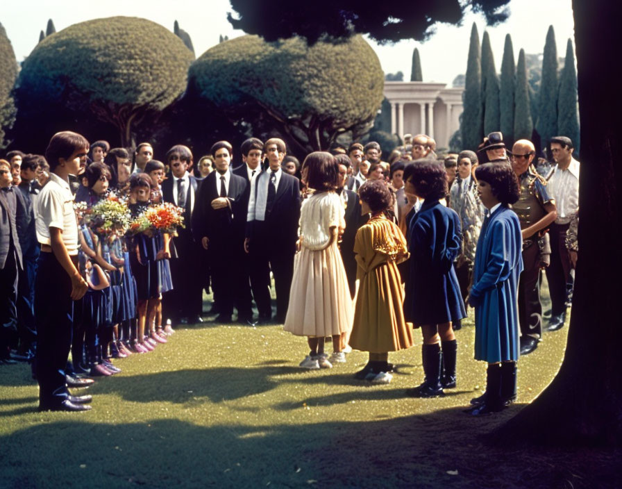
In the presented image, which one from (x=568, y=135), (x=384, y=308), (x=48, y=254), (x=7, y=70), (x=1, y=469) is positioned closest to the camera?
(x=1, y=469)

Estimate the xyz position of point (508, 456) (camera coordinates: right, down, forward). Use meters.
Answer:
(1.29, 1.39, 5.27)

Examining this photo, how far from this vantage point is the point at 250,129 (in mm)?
25219

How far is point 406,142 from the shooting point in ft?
58.6

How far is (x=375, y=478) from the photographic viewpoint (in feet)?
16.3

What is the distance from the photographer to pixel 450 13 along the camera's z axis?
23.2 ft

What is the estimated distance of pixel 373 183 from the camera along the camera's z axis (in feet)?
25.6

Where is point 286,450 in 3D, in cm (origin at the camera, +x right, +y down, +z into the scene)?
(-17, 143, 560)

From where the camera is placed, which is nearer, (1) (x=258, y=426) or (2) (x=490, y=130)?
(1) (x=258, y=426)

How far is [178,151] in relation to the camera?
11.3 meters

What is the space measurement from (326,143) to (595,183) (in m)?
20.5

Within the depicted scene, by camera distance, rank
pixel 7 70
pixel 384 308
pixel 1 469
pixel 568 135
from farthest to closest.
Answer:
1. pixel 568 135
2. pixel 7 70
3. pixel 384 308
4. pixel 1 469

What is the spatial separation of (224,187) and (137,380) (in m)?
4.05

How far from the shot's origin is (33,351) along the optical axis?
368 inches

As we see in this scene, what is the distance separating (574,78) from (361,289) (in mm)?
38519

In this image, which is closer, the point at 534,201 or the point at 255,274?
the point at 534,201

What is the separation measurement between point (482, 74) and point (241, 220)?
3636 cm

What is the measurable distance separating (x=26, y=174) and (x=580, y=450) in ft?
24.9

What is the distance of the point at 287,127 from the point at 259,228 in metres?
14.1

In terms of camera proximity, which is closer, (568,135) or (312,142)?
(312,142)

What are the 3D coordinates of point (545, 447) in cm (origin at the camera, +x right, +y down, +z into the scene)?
(154, 133, 529)

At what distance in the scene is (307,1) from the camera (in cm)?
711

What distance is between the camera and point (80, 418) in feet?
21.5
